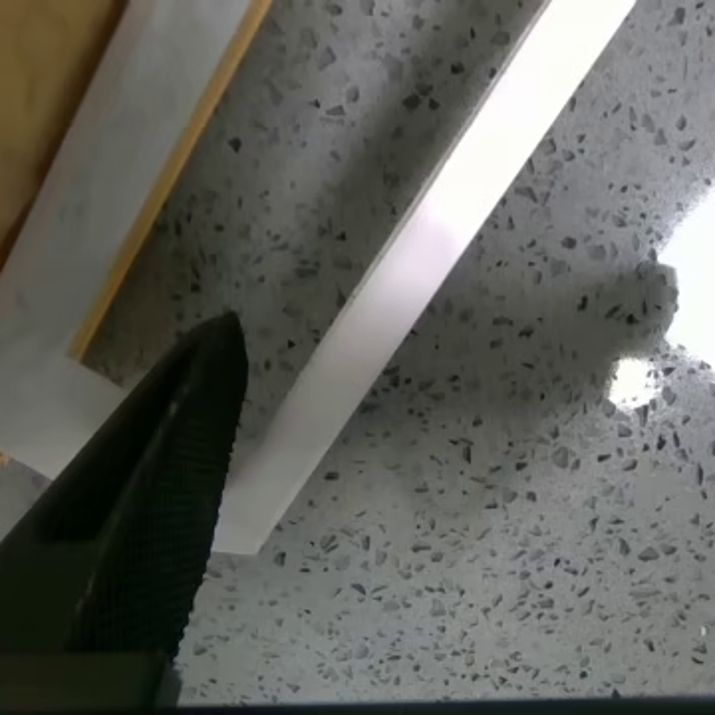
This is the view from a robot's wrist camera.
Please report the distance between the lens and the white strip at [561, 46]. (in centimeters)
9
